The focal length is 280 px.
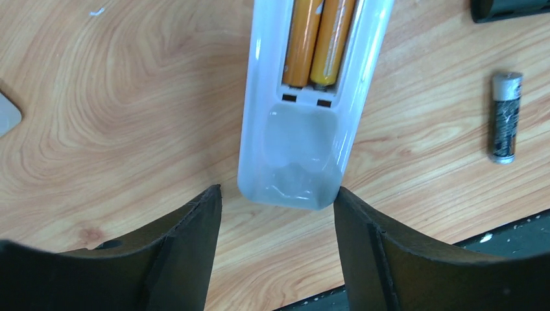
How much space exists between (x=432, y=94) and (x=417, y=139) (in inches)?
0.89

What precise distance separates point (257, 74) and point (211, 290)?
0.152 metres

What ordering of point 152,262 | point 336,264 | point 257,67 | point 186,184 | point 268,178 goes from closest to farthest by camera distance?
point 152,262, point 257,67, point 268,178, point 186,184, point 336,264

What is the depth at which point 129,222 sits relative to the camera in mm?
163

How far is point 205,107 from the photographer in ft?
0.429

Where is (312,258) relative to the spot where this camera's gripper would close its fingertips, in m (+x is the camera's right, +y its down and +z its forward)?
(0.022, 0.045, 0.025)

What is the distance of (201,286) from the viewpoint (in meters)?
0.109

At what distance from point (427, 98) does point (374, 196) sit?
0.057 metres

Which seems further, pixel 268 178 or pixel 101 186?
pixel 101 186

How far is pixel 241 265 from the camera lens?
0.178 metres

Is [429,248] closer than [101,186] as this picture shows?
Yes

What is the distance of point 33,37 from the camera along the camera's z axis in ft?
0.384

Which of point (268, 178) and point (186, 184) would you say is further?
point (186, 184)

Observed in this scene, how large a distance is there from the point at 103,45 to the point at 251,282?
0.157 meters

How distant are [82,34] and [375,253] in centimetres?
14.2

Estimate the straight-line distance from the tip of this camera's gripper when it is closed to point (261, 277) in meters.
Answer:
0.070

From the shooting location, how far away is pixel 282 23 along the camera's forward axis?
3.75 inches

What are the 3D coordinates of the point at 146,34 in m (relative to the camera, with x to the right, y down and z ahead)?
(-0.056, -0.052, 0.116)

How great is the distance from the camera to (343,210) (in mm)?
126

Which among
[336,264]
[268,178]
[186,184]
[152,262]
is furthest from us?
[336,264]

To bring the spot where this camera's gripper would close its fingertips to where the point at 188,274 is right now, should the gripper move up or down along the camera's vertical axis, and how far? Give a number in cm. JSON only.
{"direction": "down", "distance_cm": 2.1}

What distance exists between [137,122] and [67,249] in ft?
0.346

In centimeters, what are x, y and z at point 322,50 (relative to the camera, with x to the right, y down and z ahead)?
(1.5, -3.9, 10.0)

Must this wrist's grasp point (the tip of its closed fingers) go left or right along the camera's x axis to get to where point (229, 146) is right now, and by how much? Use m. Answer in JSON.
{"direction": "left", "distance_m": 0.023}

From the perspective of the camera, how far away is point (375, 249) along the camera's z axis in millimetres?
86

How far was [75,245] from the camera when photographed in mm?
172

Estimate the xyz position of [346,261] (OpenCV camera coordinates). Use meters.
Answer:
(0.028, 0.044, 0.120)
